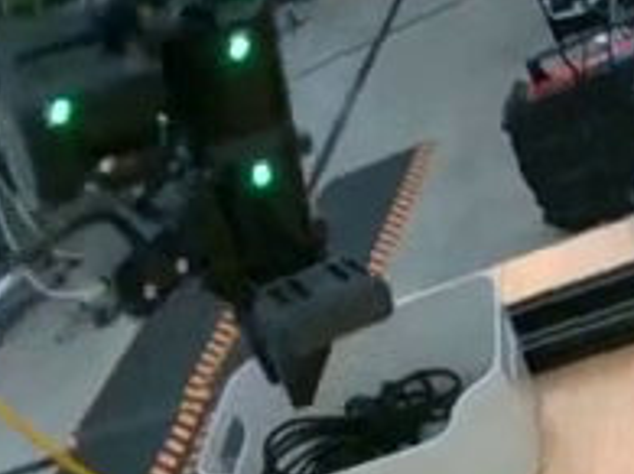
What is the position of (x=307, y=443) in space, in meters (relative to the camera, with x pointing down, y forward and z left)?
(0.130, 0.651, 0.006)

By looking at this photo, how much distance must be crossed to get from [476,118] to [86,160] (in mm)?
3599

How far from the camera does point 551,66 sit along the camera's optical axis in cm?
280.1

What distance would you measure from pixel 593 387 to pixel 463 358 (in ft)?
0.274

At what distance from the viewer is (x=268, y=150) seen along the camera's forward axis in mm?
486

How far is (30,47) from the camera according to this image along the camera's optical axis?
448 millimetres

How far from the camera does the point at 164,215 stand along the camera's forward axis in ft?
1.572

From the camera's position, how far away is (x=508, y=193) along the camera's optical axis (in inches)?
127.21

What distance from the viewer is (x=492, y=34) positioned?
481.2 centimetres

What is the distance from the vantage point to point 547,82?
107.56 inches

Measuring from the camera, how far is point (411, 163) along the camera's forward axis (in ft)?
12.668

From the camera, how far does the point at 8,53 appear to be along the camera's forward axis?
0.445 meters

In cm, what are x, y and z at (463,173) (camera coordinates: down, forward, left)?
(-19.8, 353.8, -48.1)

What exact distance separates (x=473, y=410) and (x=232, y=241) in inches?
6.75

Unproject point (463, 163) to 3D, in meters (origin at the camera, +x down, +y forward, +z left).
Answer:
(-0.235, 3.629, -0.492)
